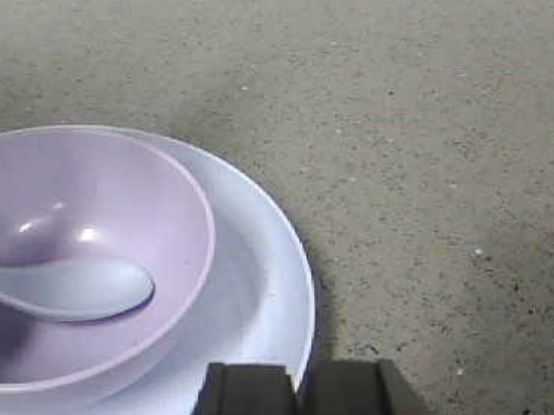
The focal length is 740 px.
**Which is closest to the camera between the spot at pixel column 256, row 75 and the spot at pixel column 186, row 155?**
the spot at pixel column 186, row 155

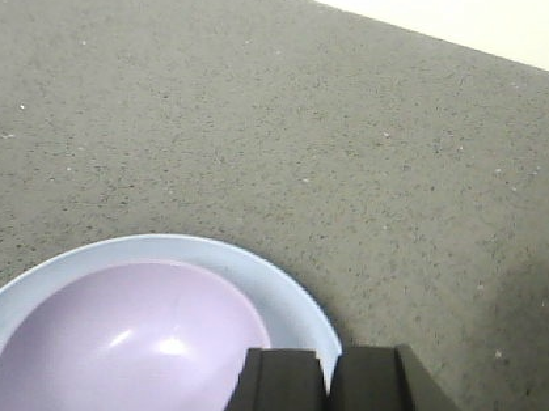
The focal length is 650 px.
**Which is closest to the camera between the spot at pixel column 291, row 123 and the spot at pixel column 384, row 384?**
the spot at pixel column 384, row 384

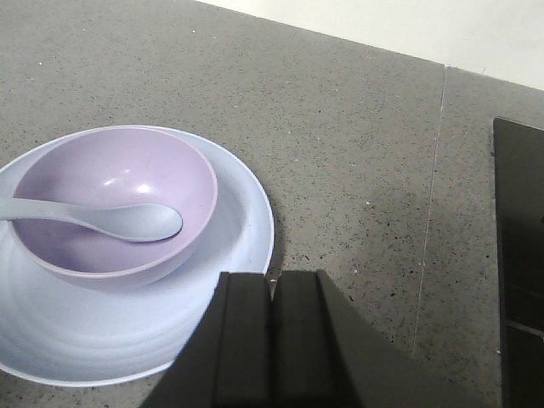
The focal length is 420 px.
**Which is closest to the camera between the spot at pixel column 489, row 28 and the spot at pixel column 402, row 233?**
the spot at pixel column 402, row 233

